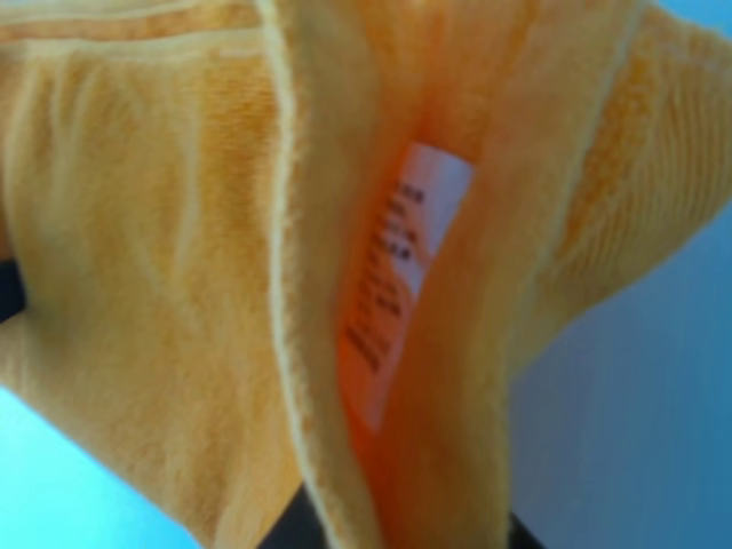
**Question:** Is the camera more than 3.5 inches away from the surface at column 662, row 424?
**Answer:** Yes

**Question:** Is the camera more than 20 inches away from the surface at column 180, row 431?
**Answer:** No

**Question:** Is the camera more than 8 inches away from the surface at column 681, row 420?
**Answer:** No

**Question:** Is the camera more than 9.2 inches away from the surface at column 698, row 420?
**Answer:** No

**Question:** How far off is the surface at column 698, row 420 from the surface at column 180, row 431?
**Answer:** 125 millimetres

